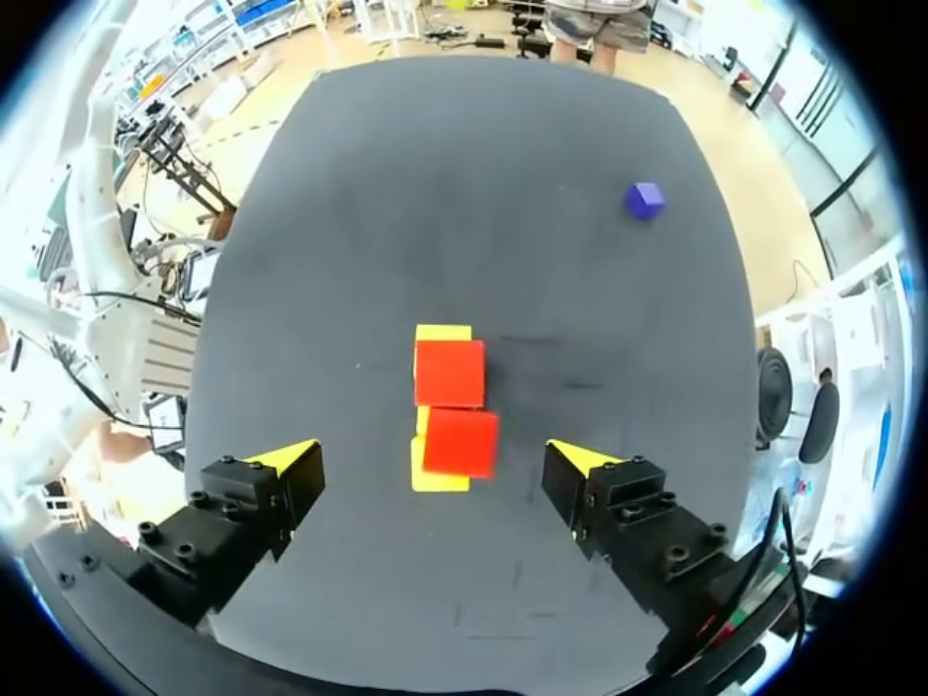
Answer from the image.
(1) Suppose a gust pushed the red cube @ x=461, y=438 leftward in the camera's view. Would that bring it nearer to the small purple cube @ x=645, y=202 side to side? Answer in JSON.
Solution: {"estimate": "no"}
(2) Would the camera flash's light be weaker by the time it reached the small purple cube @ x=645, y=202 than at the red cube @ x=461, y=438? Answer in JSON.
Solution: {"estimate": "yes"}
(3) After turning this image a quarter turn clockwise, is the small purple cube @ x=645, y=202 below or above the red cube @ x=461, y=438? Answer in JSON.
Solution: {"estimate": "below"}
